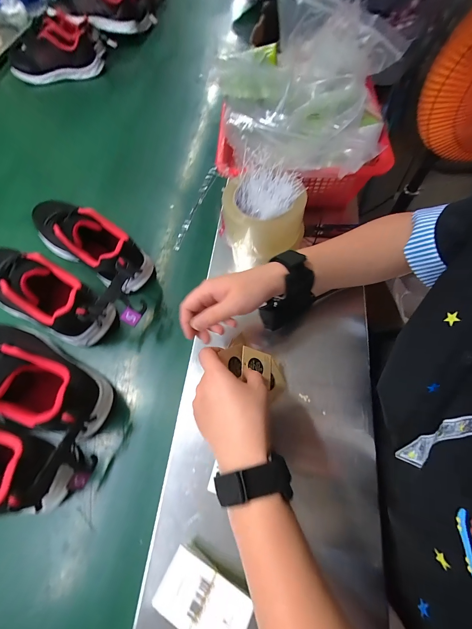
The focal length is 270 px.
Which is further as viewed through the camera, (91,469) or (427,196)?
(427,196)

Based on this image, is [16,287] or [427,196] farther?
[427,196]

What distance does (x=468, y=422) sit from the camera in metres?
0.201

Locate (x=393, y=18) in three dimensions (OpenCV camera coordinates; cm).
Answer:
(40.9, -77.1, 69.8)

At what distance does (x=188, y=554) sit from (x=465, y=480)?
257mm

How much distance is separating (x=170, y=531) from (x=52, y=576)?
0.148 meters

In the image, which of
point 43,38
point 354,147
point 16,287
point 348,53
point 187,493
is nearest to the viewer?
point 187,493

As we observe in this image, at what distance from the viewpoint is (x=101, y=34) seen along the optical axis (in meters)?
0.700

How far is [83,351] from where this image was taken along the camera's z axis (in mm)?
415

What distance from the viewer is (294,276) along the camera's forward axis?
0.300 metres

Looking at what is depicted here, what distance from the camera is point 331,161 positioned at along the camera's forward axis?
36.3 centimetres

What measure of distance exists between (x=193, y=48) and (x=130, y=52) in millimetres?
269

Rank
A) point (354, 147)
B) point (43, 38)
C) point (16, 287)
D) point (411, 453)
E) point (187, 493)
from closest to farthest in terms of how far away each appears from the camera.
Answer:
point (411, 453)
point (187, 493)
point (354, 147)
point (16, 287)
point (43, 38)

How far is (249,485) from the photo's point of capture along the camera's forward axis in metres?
0.202

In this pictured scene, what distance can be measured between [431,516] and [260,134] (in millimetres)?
418

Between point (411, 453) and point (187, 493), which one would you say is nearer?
point (411, 453)

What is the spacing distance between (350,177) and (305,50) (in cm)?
25.4

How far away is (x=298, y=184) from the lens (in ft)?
1.108

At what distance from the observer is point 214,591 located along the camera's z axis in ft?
0.828

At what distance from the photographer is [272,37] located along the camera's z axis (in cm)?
45.1

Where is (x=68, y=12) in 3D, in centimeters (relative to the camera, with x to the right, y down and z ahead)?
(-44.7, -81.0, 71.8)

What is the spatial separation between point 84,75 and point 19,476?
3.110ft

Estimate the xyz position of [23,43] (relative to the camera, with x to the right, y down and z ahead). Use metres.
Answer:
(-0.599, -0.764, 0.755)
